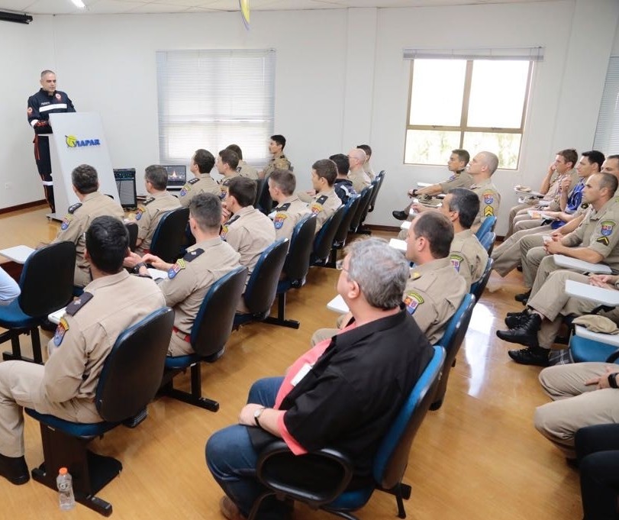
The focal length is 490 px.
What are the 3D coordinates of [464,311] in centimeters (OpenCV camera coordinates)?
(65, 22, 205)

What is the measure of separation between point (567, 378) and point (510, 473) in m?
0.54

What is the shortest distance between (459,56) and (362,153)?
1.90 metres

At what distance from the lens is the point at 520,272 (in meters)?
5.34

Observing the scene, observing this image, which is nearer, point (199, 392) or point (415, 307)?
point (415, 307)

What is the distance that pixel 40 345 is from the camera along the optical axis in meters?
3.19

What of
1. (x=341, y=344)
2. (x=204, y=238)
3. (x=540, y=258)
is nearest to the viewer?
(x=341, y=344)

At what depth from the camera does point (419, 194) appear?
5.75 meters

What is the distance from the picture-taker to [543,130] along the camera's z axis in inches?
241

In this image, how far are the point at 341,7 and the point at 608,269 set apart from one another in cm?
488

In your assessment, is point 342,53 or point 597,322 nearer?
point 597,322

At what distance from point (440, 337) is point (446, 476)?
0.64 metres

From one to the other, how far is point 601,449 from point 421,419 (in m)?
0.85

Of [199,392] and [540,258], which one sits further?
[540,258]

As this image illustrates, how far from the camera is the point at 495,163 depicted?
4.64 meters

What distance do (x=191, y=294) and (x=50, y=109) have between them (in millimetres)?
5392

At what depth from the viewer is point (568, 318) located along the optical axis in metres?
3.14

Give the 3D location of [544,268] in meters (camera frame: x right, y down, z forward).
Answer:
(1.81, 0.06, 3.75)

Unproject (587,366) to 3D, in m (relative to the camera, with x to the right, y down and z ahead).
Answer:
(1.35, 0.52, 2.37)

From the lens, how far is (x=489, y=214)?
171 inches

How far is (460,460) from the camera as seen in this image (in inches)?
92.3

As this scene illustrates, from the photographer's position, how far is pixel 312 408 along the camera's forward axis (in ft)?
4.58

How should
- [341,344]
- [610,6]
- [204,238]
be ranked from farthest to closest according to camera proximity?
[610,6] > [204,238] > [341,344]
